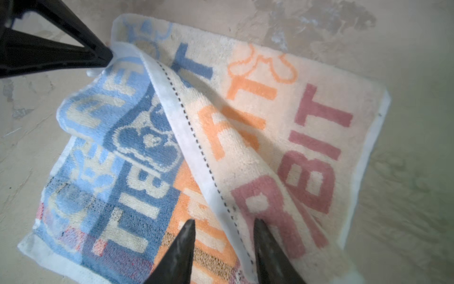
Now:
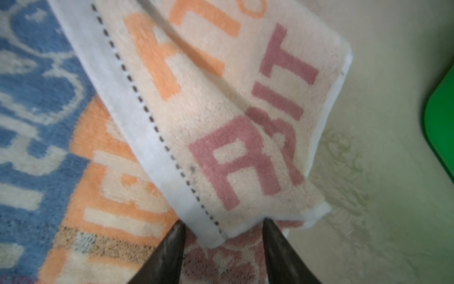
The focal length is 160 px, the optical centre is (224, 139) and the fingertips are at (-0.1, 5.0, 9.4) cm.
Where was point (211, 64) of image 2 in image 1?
[255, 122]
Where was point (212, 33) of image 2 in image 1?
[255, 100]
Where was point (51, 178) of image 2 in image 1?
[163, 200]
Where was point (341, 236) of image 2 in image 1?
[413, 264]
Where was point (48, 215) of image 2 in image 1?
[160, 223]
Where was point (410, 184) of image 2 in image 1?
out of view
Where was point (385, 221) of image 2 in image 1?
out of view
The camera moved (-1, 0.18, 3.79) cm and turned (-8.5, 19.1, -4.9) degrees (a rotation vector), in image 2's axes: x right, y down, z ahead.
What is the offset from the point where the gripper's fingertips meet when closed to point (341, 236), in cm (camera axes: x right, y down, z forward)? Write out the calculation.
Same point in image 1: (413, 264)
Lens distortion: small
With the camera's turn undone = (413, 264) rotated by (8.5, -19.1, 4.9) degrees = (303, 215)
Parallax in x = 303 − 341 = -38 px
Pixels from centre = 303 − 224 = 79 px
Depth = (focal length × move right − pixels from centre × move ahead) ÷ parallax = (160 × (-1) − 79 × 3.79) ÷ (-38) = (-160 − 299.41) ÷ (-38) = -459.41 ÷ (-38) = 12.1 cm
Right of the camera ≈ 8.9 cm
Down from the camera ≈ 6.9 cm
From the fingertips = (right, down, depth) − fingertips = (8.9, 6.9, 12.1) − (-0.1, 5.0, 9.4) = (9.0, 1.9, 2.7) cm
Is that point where the fingertips would close? no
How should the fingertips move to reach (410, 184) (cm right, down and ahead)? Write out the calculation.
Same point in image 1: out of view, so can't triangulate
Depth ≈ 14.4 cm
Right of the camera ≈ 16.8 cm
Down from the camera ≈ 3.8 cm
From the fingertips = (right, down, depth) − fingertips = (16.8, 3.8, 14.4) − (-0.1, 5.0, 9.4) = (16.9, -1.2, 5.0) cm
Is that point where the fingertips would close? no
